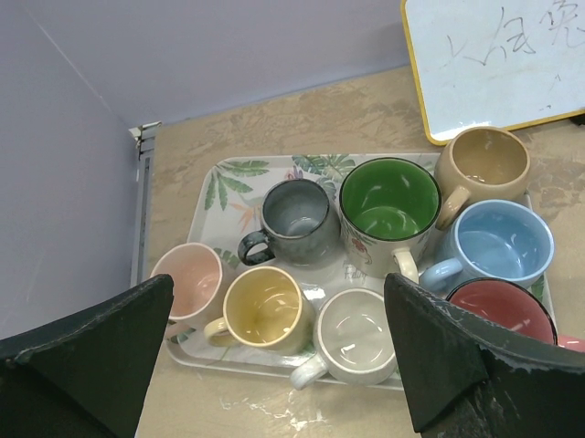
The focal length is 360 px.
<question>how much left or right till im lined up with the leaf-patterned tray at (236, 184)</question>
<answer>Left 3.3 inches.</answer>
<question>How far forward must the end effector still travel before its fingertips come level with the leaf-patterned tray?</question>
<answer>Roughly 13.1 inches.</answer>
